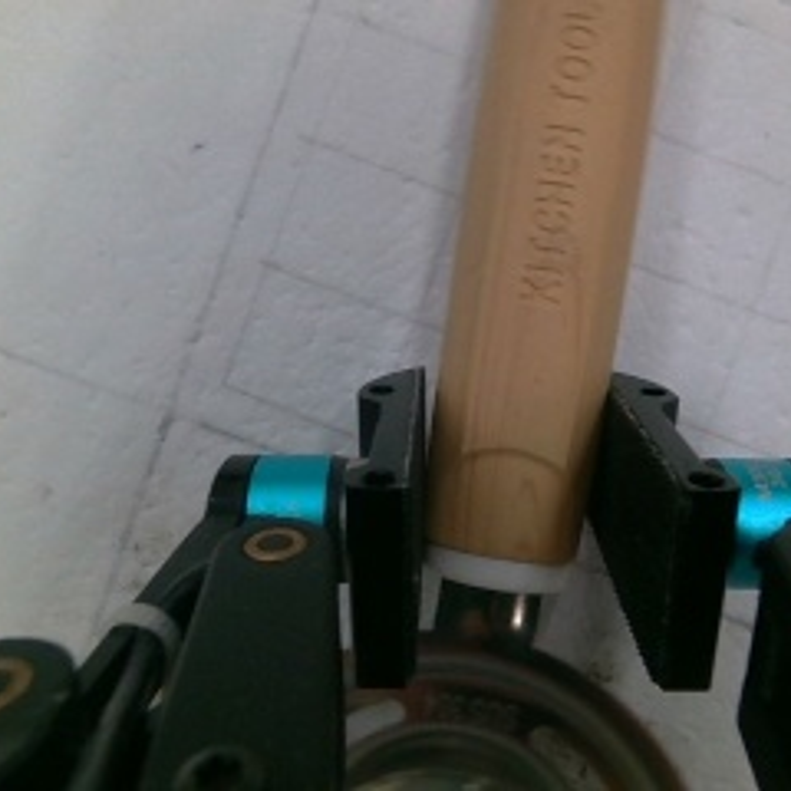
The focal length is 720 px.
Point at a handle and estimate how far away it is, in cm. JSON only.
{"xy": [548, 248], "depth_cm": 7.8}
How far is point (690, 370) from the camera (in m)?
0.108
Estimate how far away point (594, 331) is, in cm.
8.0
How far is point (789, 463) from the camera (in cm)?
7.5
